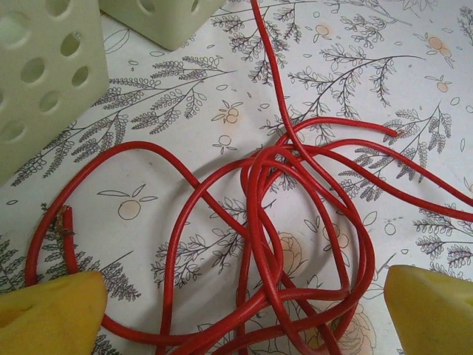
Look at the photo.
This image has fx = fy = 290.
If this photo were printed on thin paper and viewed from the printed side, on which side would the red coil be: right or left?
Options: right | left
right
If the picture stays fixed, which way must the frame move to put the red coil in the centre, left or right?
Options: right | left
right
